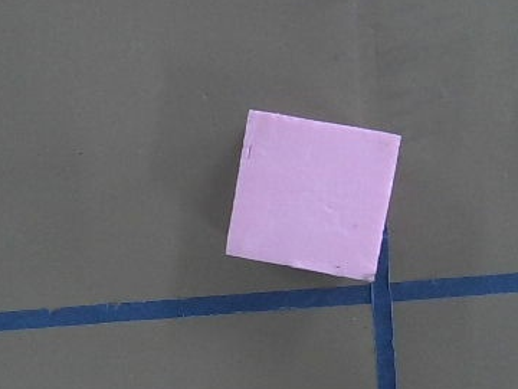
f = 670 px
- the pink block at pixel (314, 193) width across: 2.4 inches
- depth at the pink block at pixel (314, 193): 10.6 inches
